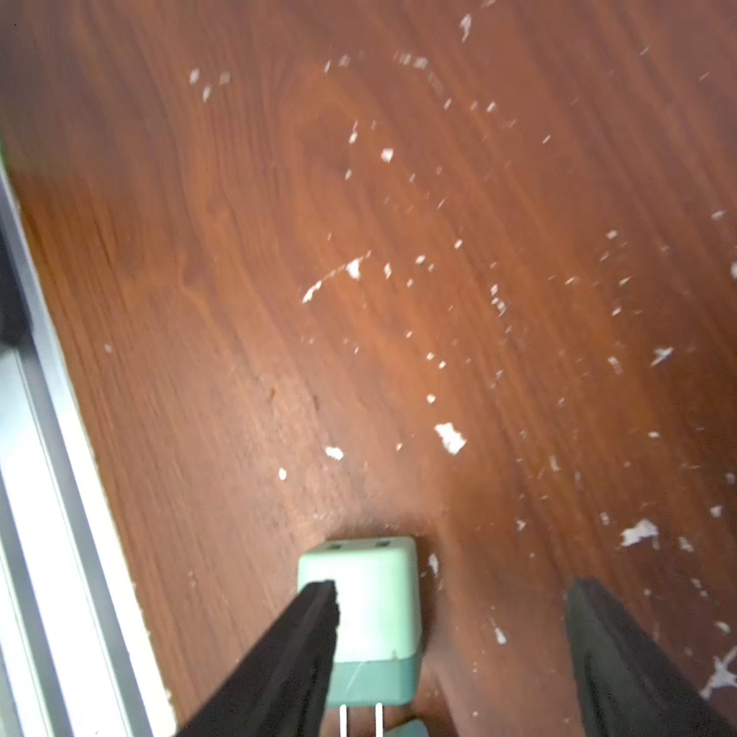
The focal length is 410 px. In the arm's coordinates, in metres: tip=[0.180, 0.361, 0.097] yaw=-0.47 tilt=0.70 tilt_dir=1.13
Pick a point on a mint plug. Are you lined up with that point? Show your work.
Mint plug: pixel (375, 599)
Going straight down, the gripper lands at: (446, 551)
Offset right in the picture ≈ -0.025 m
Offset up in the picture ≈ -0.011 m
Picture right, in the arm's axes = (cos(yaw), sin(yaw)) = (cos(-0.47), sin(-0.47)) = (0.892, -0.453)
Picture up, in the arm's axes = (-sin(yaw), cos(yaw)) = (0.453, 0.892)
Move = offset right * picture right + offset up * picture up = -0.025 * (0.892, -0.453) + (-0.011) * (0.453, 0.892) = (-0.027, 0.002) m
Target = tip + move = (0.180, 0.361) + (-0.027, 0.002) = (0.153, 0.363) m
Length of the move = sqrt((-0.027)^2 + 0.002^2) = 0.027 m
Lined up (within 0.02 m)? 0.027 >= 0.02, so no
